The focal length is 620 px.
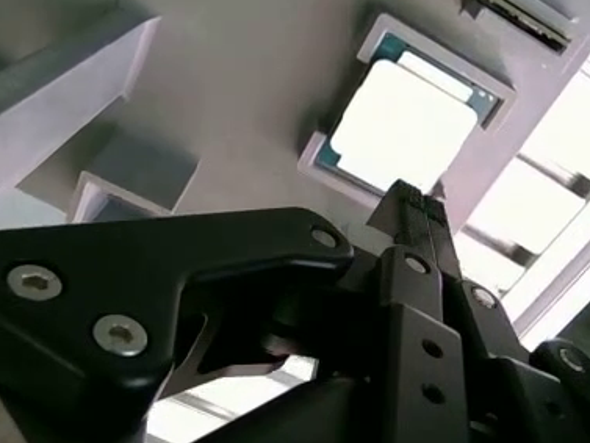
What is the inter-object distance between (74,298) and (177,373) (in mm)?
28

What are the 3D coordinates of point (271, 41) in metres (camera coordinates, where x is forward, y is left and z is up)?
(0.230, 0.008, 0.065)

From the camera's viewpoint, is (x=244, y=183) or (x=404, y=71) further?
(x=244, y=183)

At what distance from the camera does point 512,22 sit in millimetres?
198

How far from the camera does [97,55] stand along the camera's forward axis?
0.620ft

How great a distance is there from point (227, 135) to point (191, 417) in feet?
0.539

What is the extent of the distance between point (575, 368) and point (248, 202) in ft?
0.554

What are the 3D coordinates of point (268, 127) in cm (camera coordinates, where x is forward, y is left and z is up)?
(24.5, 1.0, 3.6)

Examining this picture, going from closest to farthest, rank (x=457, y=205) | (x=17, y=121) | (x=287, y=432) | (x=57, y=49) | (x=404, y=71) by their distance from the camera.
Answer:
(x=287, y=432) → (x=17, y=121) → (x=57, y=49) → (x=404, y=71) → (x=457, y=205)

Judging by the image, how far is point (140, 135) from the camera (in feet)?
0.826

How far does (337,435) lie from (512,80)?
0.605 feet

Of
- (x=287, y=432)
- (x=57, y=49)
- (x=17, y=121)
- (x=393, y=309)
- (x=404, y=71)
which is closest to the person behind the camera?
(x=287, y=432)

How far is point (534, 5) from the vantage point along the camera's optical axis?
0.194 metres

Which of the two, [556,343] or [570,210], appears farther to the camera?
[570,210]

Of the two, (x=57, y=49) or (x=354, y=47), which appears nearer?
(x=57, y=49)

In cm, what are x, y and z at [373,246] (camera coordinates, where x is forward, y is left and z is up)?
(13.7, -1.8, -0.6)

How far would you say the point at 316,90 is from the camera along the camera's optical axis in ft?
0.774

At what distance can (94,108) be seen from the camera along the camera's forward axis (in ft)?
0.690

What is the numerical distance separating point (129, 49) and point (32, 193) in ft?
0.288

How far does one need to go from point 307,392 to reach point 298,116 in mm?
169

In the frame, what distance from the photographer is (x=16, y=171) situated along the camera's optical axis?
0.159 m

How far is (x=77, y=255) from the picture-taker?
8.8cm

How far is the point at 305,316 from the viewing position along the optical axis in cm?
11.3
